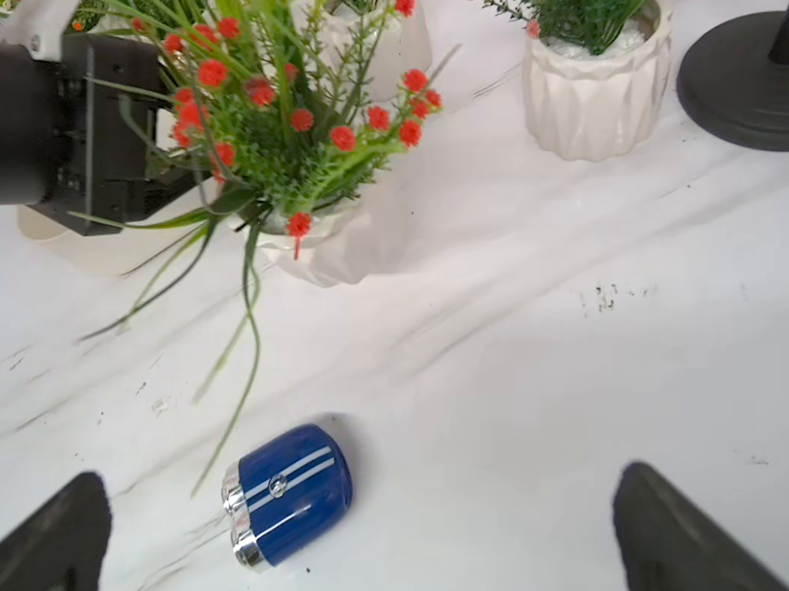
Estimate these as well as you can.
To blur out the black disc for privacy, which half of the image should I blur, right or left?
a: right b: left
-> a
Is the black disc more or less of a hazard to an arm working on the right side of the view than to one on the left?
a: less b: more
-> b
